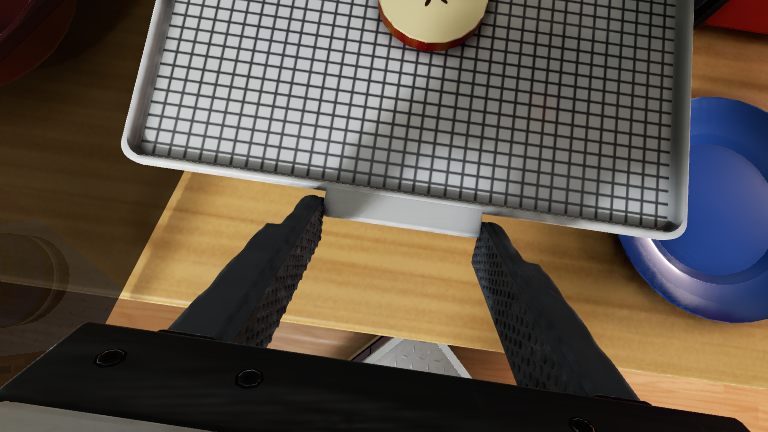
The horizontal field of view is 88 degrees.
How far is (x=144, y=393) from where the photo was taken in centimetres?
6.3

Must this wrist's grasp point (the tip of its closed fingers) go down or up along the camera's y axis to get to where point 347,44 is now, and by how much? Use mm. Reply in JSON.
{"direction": "up", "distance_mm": 101}

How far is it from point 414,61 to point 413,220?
8.9cm

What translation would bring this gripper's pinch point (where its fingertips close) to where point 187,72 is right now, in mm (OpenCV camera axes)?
(-113, -84, 3)

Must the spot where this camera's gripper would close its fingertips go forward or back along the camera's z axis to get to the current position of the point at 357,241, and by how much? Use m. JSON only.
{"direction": "forward", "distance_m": 0.157}

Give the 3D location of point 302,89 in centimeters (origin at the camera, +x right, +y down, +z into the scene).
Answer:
(-4.4, -6.8, 21.2)

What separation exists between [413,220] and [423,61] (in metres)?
0.09

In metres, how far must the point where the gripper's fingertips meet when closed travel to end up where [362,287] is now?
0.16

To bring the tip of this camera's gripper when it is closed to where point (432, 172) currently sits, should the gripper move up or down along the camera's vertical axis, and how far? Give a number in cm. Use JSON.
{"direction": "up", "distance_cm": 3.0}

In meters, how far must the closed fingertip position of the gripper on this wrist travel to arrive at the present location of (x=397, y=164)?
0.03

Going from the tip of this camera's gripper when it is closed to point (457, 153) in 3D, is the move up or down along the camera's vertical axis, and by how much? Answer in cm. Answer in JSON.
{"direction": "up", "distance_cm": 4.1}

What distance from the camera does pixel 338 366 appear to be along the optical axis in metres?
0.07

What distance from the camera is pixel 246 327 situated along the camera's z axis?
101 mm

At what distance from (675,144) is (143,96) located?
282 millimetres

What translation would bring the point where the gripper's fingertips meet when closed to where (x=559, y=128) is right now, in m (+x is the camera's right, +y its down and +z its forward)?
(0.086, -0.055, 0.006)

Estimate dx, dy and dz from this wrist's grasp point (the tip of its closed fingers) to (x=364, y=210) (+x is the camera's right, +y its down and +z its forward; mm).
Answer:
(-18, -10, -11)

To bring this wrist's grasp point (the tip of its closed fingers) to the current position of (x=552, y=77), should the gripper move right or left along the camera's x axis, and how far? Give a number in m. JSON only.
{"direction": "right", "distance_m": 0.084}

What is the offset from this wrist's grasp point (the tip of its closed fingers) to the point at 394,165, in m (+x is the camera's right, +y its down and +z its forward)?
(-0.003, -0.034, 0.000)

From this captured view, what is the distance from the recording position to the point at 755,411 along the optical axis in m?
1.25

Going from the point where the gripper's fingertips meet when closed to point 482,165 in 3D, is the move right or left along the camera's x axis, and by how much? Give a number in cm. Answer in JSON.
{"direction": "right", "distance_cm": 4.4}
